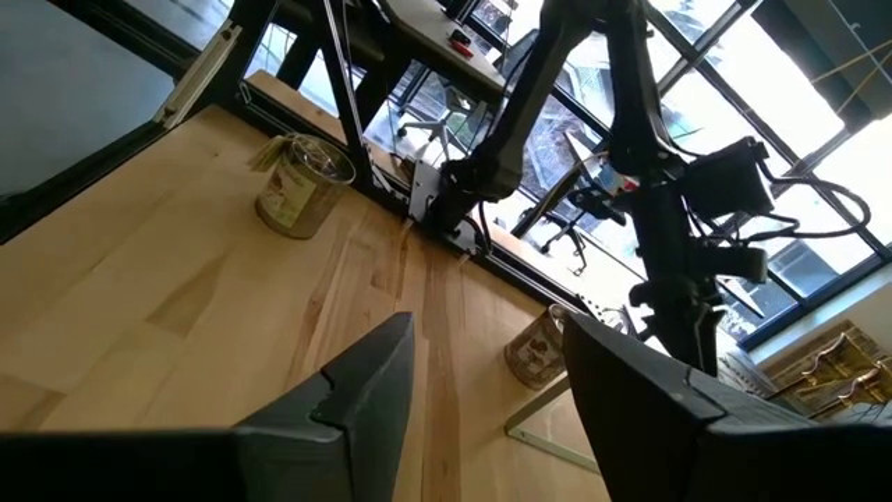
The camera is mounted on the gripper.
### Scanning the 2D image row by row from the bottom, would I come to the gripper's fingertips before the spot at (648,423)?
No.

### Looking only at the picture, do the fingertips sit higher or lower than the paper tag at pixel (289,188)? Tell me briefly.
The fingertips are lower in the picture.

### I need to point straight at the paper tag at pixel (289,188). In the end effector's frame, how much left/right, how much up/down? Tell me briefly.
Go 7.3 inches to the left and 2.0 inches down.

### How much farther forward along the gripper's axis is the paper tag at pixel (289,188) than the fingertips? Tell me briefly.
14.6 inches.

